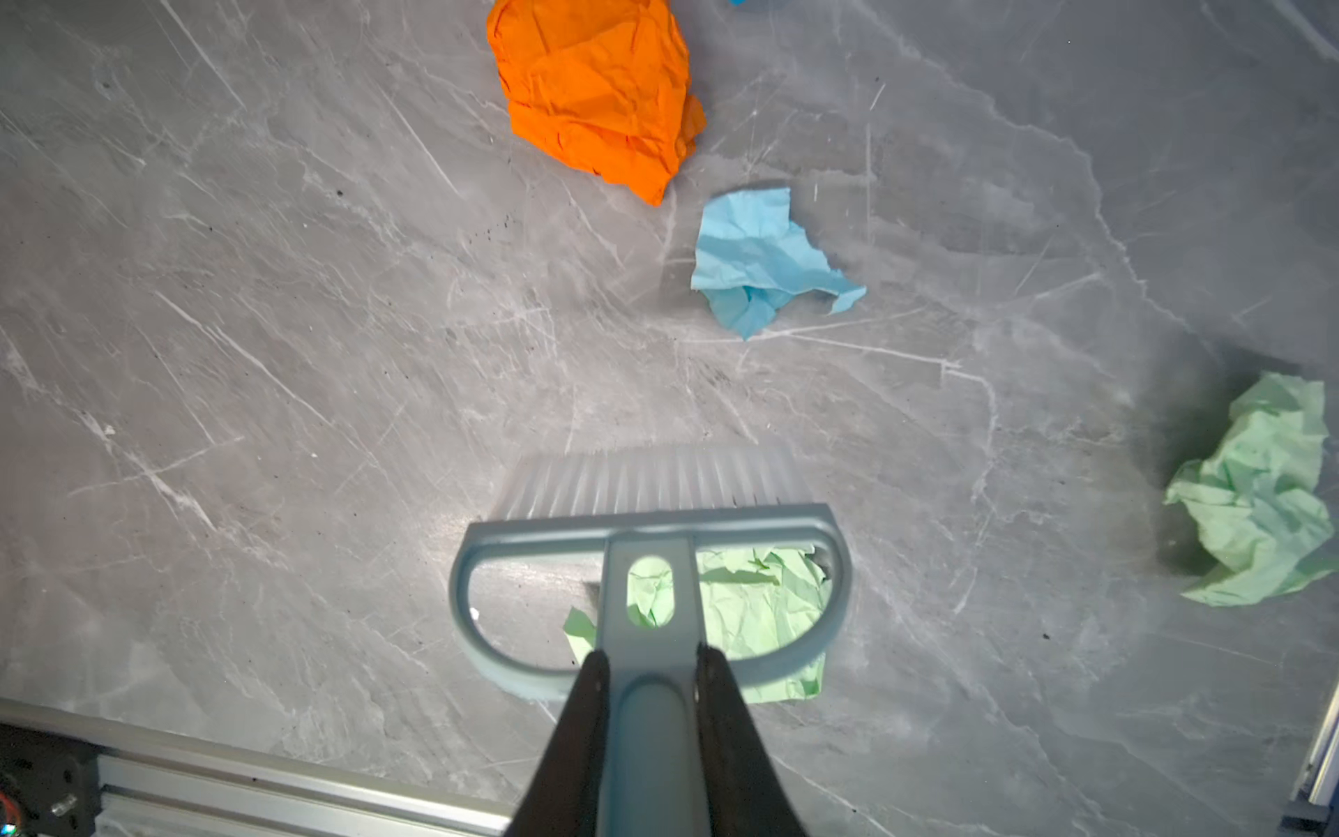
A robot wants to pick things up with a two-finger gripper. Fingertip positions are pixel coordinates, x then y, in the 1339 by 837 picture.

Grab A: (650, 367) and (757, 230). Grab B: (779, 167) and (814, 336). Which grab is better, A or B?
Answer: B

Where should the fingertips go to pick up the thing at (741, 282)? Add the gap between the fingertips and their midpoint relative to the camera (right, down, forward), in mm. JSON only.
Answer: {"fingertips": [[695, 326], [822, 218]], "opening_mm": 77, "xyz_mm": [51, -61, 232]}

